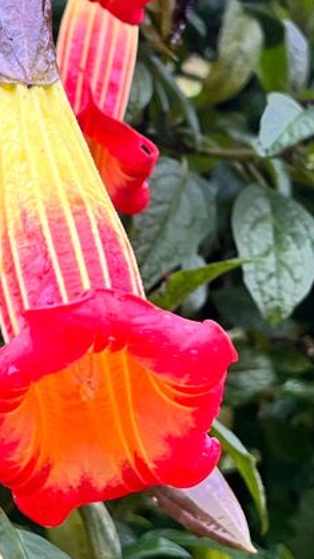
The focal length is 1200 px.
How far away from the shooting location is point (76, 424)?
453 millimetres

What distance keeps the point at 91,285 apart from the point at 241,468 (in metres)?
0.28

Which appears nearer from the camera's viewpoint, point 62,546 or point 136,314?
point 136,314

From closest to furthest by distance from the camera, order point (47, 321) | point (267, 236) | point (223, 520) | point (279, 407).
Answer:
point (47, 321) < point (223, 520) < point (267, 236) < point (279, 407)

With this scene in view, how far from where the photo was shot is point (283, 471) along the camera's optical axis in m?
0.99

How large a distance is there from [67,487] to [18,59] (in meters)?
0.17

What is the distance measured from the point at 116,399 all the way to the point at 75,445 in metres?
0.02

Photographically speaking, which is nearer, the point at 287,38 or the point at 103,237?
the point at 103,237

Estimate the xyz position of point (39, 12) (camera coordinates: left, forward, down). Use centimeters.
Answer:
(5, 48, -11)

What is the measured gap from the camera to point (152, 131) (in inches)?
33.4

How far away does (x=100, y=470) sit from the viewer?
17.7 inches

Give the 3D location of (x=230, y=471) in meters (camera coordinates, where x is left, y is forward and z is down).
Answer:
(-0.06, 0.97, 0.15)

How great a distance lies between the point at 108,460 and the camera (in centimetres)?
45

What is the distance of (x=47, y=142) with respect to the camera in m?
0.45

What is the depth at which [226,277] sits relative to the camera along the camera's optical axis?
978mm

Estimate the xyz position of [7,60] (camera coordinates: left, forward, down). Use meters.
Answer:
(0.06, 0.47, -0.09)

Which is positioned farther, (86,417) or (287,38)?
(287,38)

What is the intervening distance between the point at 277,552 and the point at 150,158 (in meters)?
0.37

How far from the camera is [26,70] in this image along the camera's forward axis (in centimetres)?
47

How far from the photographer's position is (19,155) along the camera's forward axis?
1.47ft

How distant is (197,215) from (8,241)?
361mm

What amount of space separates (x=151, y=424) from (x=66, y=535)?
7.3 inches

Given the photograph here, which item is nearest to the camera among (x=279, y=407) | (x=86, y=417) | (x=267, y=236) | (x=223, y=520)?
(x=86, y=417)
